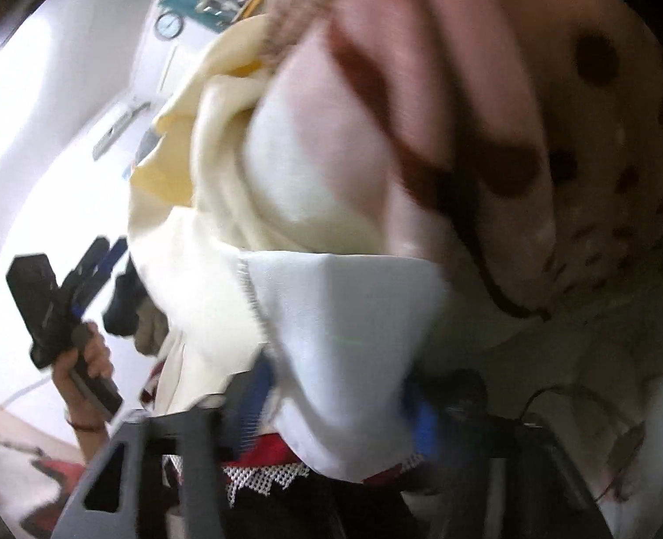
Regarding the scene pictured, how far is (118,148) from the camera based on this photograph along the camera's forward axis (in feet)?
7.548

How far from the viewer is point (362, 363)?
74 millimetres

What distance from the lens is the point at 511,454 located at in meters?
0.044

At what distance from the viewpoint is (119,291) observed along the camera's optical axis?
0.475 metres

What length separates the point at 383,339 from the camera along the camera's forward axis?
0.240ft

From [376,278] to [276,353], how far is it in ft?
0.158

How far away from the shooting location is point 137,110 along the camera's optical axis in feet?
8.318

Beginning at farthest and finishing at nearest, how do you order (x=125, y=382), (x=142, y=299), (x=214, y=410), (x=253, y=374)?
(x=125, y=382), (x=142, y=299), (x=253, y=374), (x=214, y=410)

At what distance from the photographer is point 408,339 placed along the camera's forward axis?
74mm

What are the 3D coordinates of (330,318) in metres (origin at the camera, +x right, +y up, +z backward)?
(0.000, -0.013, -0.072)

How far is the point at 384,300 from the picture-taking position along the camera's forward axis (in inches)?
2.80

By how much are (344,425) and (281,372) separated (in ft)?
0.098

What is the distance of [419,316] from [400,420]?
3.9cm

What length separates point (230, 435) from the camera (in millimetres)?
59

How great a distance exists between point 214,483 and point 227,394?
1.41 inches

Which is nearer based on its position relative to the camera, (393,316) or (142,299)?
(393,316)

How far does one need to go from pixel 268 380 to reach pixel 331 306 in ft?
0.145

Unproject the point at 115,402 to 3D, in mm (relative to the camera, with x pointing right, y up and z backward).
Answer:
(-285, -169, -236)

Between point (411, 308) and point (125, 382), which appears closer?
point (411, 308)

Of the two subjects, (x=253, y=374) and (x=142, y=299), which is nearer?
(x=253, y=374)

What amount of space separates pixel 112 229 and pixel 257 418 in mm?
3079

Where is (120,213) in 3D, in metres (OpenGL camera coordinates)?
(-2.263, 0.635, -2.212)

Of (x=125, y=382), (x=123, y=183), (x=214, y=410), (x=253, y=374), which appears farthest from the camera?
(x=123, y=183)
